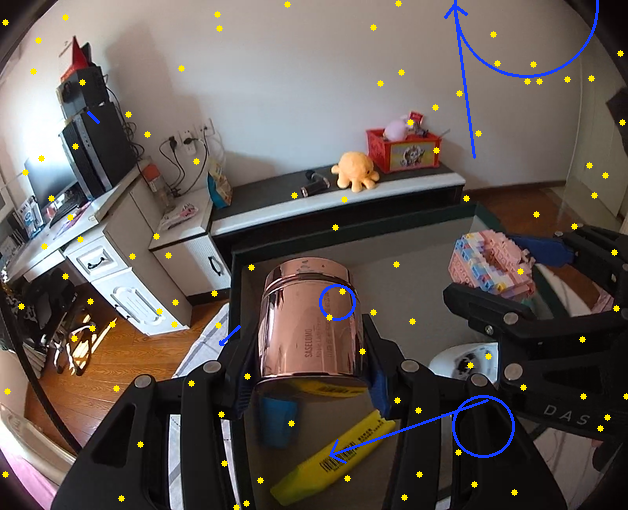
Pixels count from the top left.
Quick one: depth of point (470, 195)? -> 1455 millimetres.
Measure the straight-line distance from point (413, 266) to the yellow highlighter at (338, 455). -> 200 millimetres.
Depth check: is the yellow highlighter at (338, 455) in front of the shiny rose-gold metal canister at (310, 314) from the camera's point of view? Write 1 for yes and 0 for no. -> 0
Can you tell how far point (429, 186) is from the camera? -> 925 millimetres.
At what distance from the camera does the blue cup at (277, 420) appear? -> 149 millimetres.
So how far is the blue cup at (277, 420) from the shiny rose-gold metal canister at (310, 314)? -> 122 millimetres.
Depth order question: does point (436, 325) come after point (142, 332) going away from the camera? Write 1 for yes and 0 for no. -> 0
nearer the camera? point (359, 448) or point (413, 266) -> Point (359, 448).
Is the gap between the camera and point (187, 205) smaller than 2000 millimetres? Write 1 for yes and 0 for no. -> 1
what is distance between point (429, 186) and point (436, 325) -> 917 millimetres.
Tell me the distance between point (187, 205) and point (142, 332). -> 713 millimetres.
